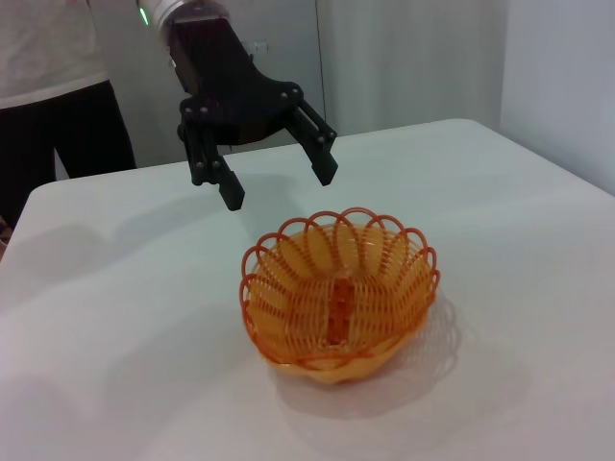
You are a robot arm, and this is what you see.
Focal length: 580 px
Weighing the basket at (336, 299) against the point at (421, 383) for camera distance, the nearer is the point at (421, 383).
